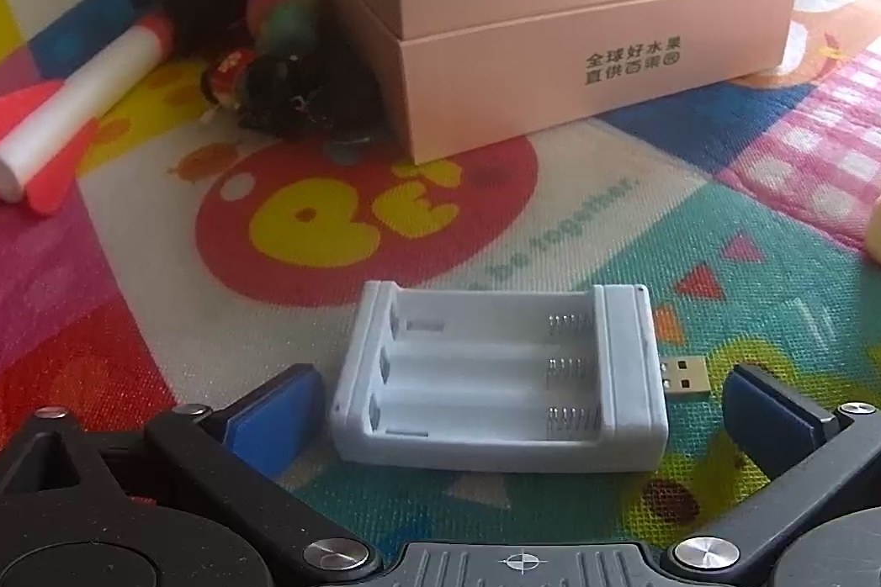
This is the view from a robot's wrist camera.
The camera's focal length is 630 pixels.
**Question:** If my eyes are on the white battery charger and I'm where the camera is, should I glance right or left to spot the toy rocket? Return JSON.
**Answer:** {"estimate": "left"}

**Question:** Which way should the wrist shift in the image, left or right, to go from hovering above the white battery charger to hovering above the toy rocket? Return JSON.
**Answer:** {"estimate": "left"}

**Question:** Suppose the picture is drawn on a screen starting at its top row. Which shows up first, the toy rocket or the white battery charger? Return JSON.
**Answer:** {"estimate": "the toy rocket"}

